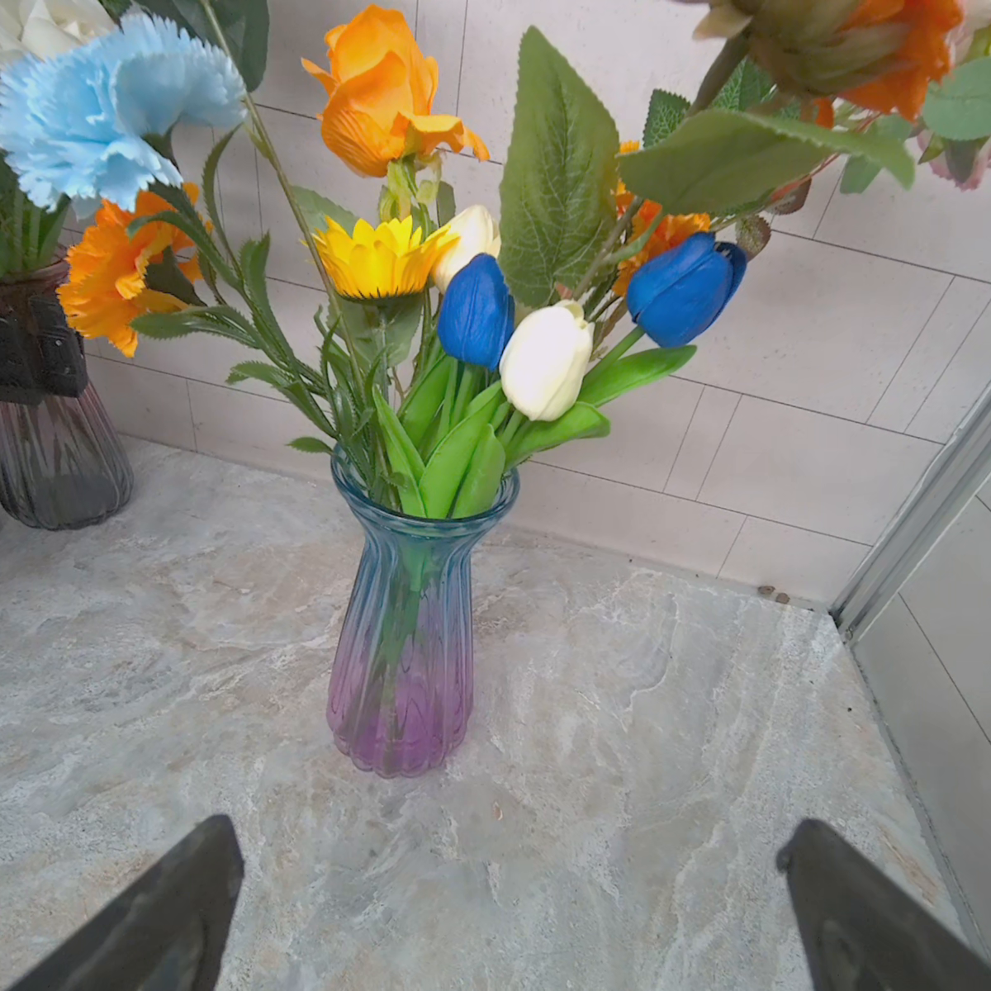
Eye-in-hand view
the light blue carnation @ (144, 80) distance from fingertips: 0.21 metres
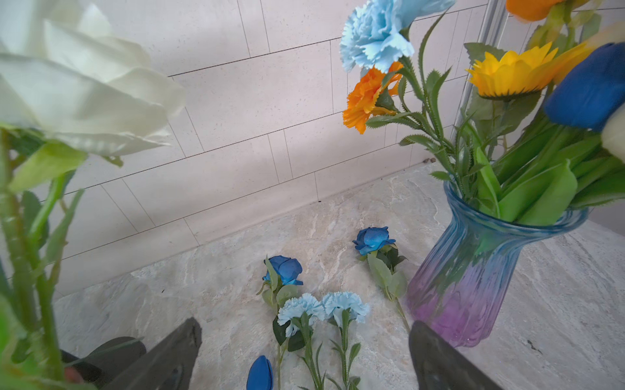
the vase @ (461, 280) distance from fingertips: 0.24 metres
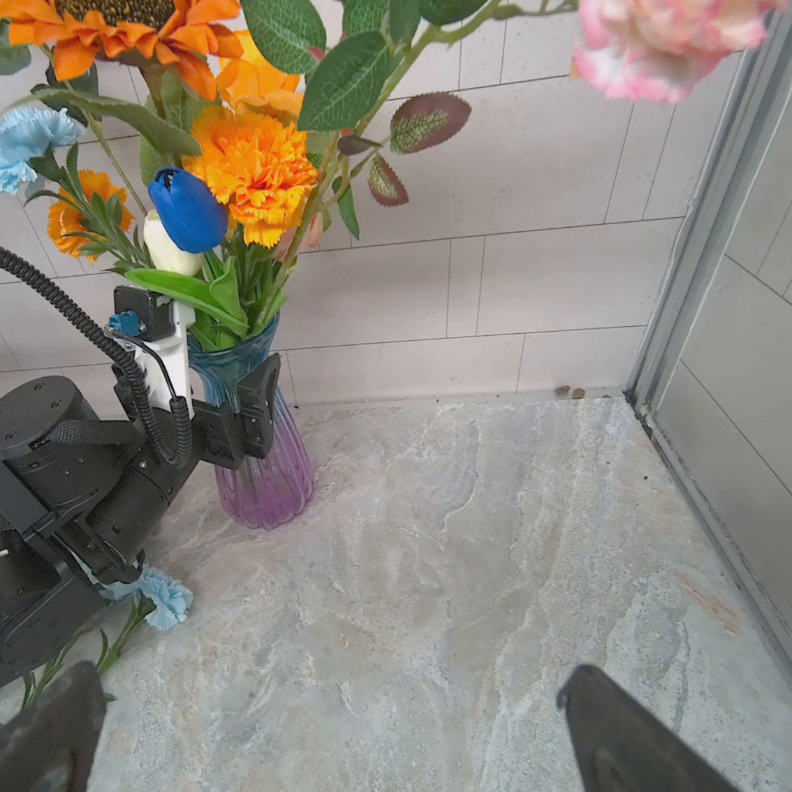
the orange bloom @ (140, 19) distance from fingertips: 0.27 metres
